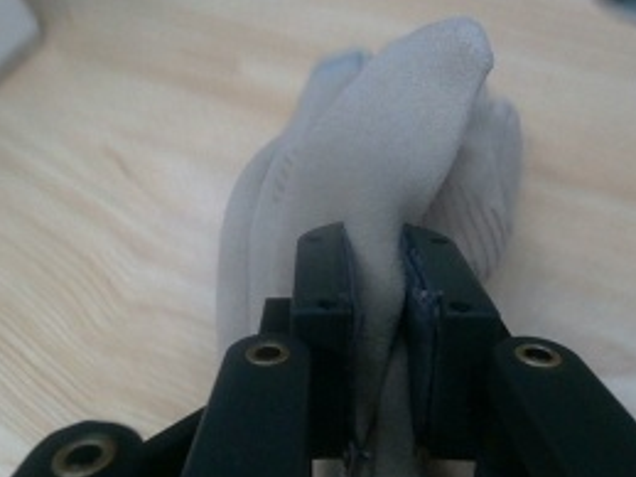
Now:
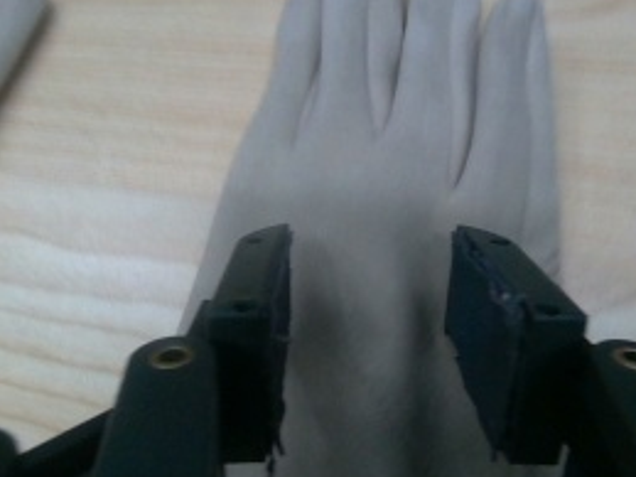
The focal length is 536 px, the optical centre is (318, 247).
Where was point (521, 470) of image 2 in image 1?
on the gripper
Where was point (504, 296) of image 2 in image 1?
on the gripper
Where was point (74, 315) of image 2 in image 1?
out of view
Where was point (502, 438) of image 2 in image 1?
on the gripper
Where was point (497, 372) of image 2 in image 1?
on the gripper
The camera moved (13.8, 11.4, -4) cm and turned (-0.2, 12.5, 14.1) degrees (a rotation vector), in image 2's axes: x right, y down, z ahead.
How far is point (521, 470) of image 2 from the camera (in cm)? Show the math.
In image 1: it moves with the camera, so can't triangulate
Depth ≈ 8.6 cm
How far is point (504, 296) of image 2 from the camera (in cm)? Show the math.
In image 1: it moves with the camera, so can't triangulate
Depth ≈ 7.3 cm
